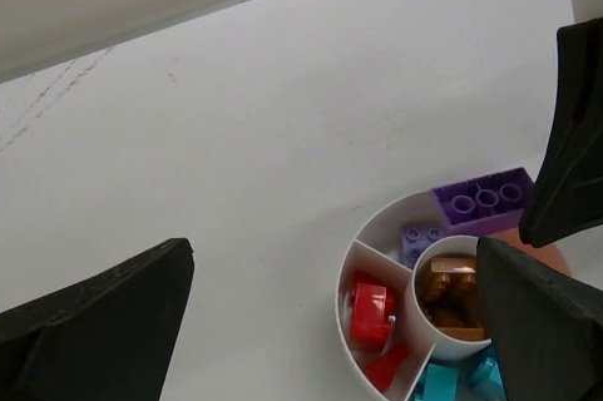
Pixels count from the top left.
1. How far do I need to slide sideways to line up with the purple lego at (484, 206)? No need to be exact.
Right: 92 millimeters.
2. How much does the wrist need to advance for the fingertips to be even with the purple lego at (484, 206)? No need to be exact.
Around 108 millimeters.
